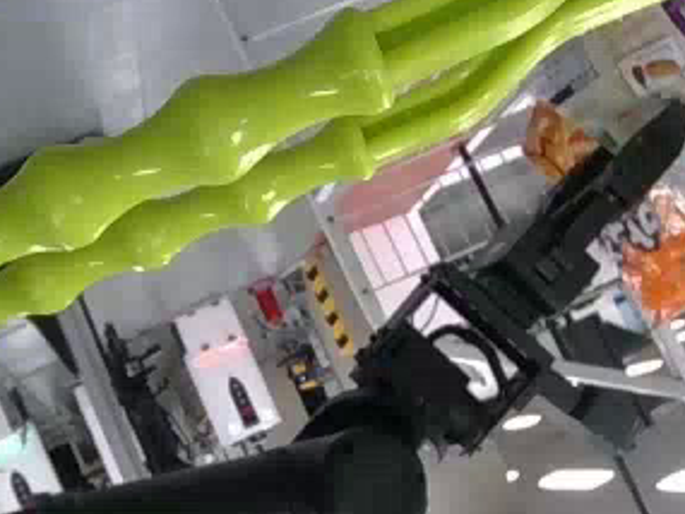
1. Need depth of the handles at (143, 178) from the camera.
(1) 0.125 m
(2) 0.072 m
1
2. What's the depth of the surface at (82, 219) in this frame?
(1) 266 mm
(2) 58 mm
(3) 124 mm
3
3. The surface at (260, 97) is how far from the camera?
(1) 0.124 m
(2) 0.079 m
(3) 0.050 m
1
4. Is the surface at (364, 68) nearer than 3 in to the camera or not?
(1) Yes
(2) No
2
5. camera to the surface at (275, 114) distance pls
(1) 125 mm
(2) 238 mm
1
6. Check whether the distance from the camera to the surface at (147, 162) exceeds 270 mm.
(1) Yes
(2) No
2
